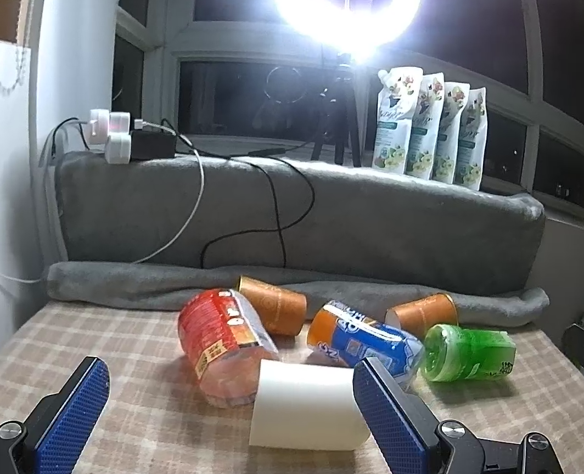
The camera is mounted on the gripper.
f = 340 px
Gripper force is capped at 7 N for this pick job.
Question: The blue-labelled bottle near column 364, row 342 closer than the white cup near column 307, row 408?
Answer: No

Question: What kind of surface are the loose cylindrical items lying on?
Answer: A light wood-look tabletop

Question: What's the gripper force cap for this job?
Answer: 7 N

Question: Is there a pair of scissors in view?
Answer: No, there are no scissors in view.

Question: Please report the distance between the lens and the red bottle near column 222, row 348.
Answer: 10.4 inches

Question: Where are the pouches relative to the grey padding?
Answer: The pouches are standing in a row on top of the grey padding.

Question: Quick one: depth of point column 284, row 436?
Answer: 8.8 inches

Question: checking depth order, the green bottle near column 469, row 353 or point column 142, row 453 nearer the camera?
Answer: Point column 142, row 453

